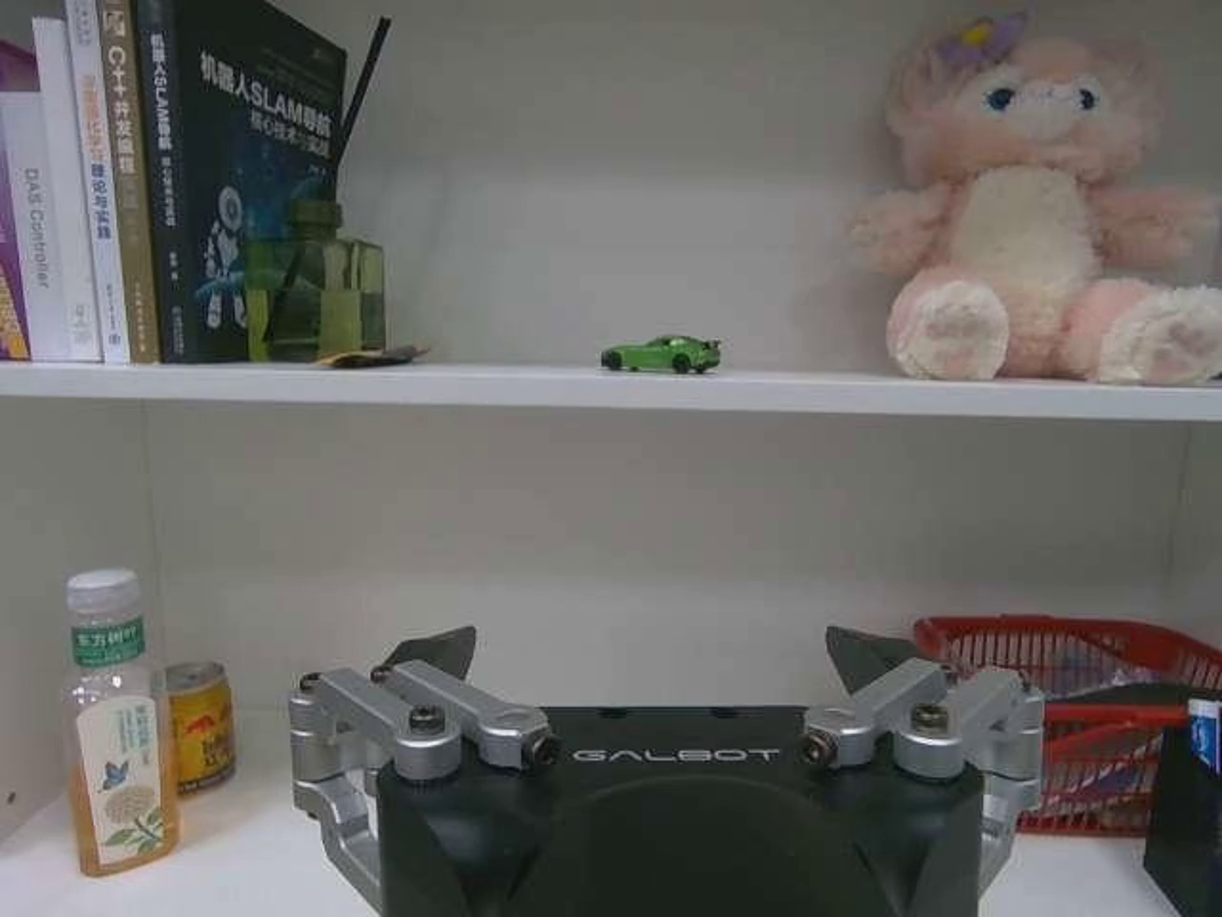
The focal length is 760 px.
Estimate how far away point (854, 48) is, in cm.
62.9
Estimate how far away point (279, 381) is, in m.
0.446
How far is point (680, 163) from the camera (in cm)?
64.9
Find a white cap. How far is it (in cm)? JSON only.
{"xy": [100, 591], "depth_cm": 49.4}
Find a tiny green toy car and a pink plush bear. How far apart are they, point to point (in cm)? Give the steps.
Tiny green toy car: at (680, 354), depth ~ 49.2 cm
Pink plush bear: at (1020, 132), depth ~ 53.3 cm
Gap in the image plane ~ 29.7 cm
Depth gap = 53.3 - 49.2 = 4.1 cm
Straight-line distance = sqrt(gap in the image plane**2 + depth gap**2) = sqrt(29.7**2 + 4.1**2) = 30.0 cm
